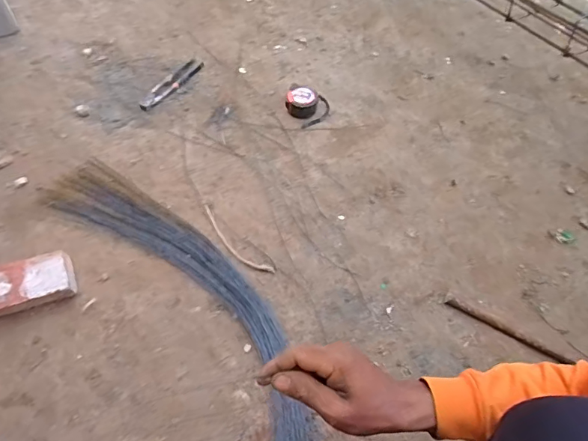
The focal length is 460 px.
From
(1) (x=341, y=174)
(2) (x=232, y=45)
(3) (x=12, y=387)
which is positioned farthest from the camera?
(2) (x=232, y=45)

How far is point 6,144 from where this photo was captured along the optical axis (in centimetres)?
107.2

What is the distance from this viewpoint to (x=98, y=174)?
3.321 feet

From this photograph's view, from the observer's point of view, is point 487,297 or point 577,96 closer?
point 487,297

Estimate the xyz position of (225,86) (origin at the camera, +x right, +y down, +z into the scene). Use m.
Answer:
(-0.170, -0.341, 1.197)

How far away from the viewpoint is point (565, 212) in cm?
94.4

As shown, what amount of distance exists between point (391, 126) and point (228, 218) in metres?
0.465

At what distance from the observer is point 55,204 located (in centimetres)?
97.3

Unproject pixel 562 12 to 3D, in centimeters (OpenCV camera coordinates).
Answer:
(67.5, -52.3, 112.0)

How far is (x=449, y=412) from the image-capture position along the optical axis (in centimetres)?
40.4

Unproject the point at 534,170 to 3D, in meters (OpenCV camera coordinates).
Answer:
(0.543, -0.113, 1.011)

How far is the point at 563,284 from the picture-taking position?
83.9 cm

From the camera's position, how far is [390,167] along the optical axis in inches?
39.06

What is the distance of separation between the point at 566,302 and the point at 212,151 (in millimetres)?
787

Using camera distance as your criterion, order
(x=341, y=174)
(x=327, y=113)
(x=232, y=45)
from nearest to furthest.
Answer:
1. (x=341, y=174)
2. (x=327, y=113)
3. (x=232, y=45)

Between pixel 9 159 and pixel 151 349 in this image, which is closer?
pixel 151 349

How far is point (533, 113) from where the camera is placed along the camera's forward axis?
43.97 inches

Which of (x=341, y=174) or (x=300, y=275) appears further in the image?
(x=341, y=174)

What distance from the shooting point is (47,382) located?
29.60 inches

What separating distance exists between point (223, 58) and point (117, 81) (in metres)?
0.279

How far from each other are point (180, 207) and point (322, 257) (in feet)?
0.994

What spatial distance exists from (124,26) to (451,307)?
45.01 inches

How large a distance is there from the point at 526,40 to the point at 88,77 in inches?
45.53
